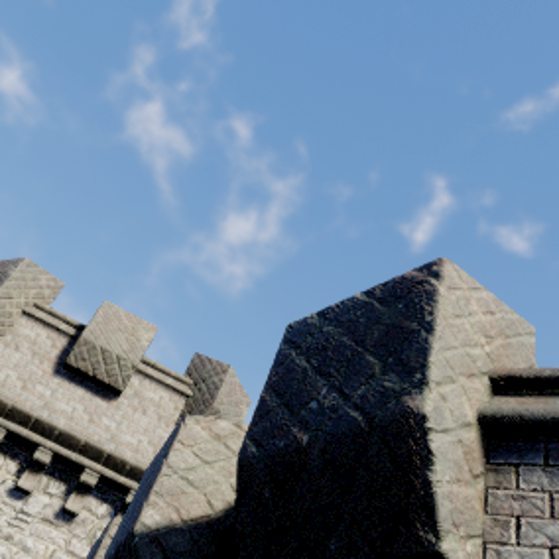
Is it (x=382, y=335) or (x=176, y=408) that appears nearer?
(x=382, y=335)

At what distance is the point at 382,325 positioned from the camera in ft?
12.4

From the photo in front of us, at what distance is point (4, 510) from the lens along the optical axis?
11.6 m

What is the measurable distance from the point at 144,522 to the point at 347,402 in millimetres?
2617

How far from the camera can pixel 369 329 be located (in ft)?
12.7

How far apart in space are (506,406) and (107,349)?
11357mm

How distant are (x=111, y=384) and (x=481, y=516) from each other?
37.3 feet

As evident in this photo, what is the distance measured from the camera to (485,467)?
10.7ft

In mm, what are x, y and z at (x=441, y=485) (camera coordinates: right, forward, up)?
(754, 2853, -968)

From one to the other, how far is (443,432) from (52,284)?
13.2m

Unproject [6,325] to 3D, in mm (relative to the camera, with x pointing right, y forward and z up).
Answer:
(-5798, 13384, -1058)

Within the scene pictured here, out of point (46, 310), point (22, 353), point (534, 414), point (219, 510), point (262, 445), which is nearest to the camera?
point (534, 414)

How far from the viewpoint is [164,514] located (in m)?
5.23

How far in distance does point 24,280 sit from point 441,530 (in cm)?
1295

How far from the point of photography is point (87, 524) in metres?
12.1

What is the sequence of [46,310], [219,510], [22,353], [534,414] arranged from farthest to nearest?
[46,310], [22,353], [219,510], [534,414]

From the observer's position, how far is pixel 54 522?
38.8 feet

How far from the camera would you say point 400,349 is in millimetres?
3494

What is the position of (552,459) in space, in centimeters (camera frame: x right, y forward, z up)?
(140, 317, -94)

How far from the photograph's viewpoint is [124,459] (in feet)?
41.5

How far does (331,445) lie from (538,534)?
3.56 ft

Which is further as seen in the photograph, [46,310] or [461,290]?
[46,310]
